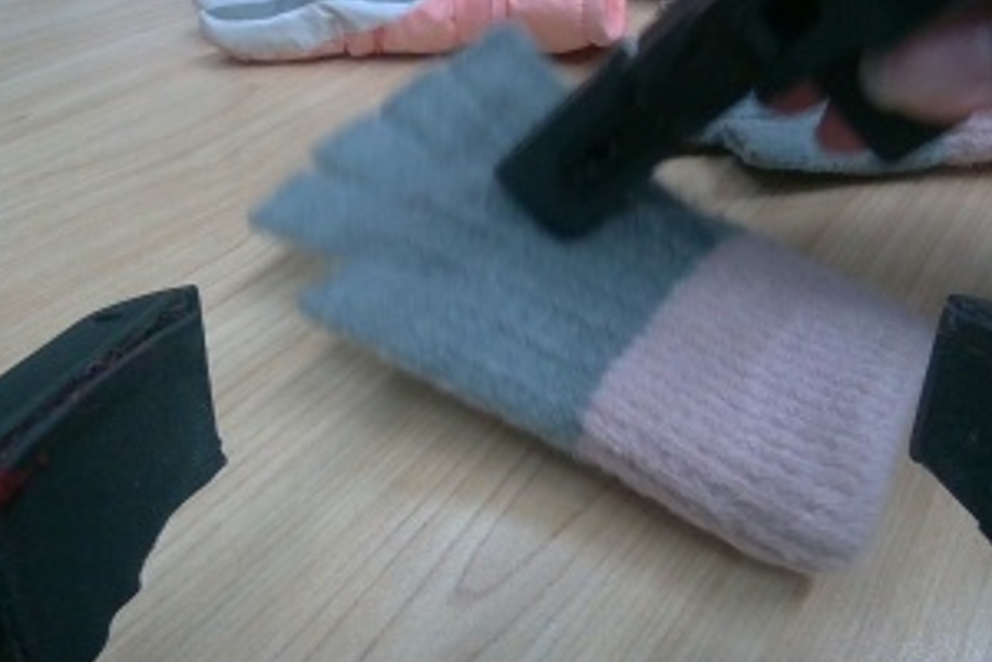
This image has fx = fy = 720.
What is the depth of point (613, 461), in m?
0.141
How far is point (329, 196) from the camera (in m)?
0.187
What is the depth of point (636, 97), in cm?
13.4
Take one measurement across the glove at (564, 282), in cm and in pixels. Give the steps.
True span ≈ 15.6 cm
Edges: (351, 129), (880, 509)
Span in the image = √((880 − 351)² + (509 − 129)²) = 651 px
